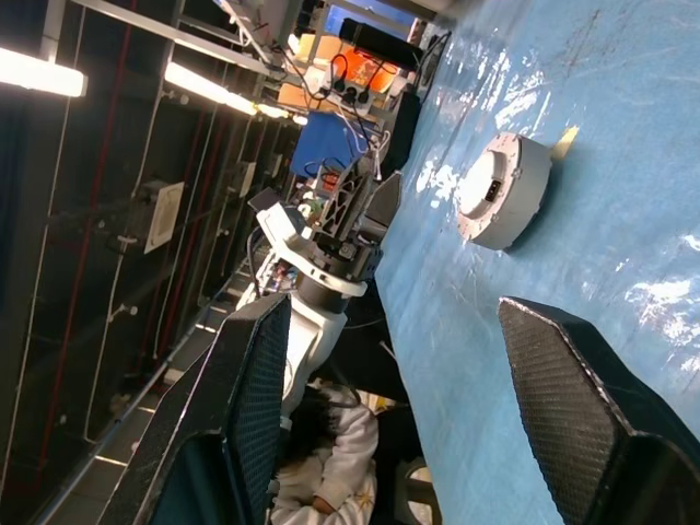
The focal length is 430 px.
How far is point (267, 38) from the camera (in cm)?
94.4
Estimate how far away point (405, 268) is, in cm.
63.1
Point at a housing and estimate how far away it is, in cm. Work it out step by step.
Position in the image: (504, 190)
Edges: (479, 244), (523, 136)
Apparent size = sqrt((523 - 479)^2 + (244 - 136)^2) = 117 px
Real size: about 8.6 cm
Depth = focal length * real size / apparent size = 430 * 8.6 / 117 = 31.6 cm
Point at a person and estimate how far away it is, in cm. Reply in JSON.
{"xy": [327, 481], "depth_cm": 103.7}
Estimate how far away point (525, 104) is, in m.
0.41
